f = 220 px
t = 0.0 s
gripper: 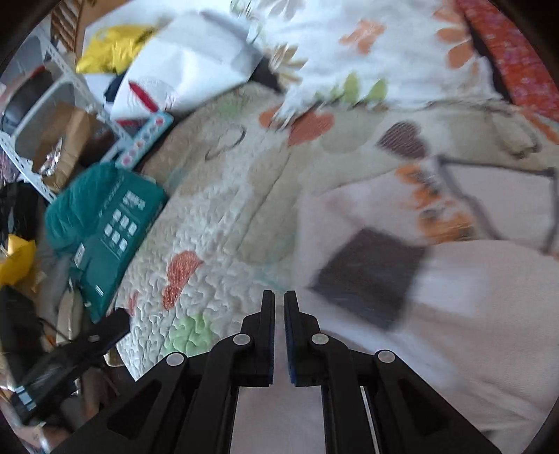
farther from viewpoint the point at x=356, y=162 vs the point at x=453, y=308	point at x=356, y=162
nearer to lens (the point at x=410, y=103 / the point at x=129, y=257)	point at x=410, y=103
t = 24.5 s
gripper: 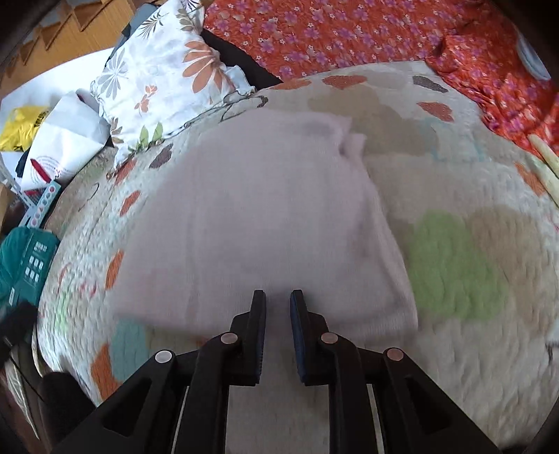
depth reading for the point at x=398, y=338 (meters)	0.10
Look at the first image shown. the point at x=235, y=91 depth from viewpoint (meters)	0.53
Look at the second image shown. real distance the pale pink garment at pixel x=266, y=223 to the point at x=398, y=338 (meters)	0.12
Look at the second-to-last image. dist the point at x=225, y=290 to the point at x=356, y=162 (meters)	0.21
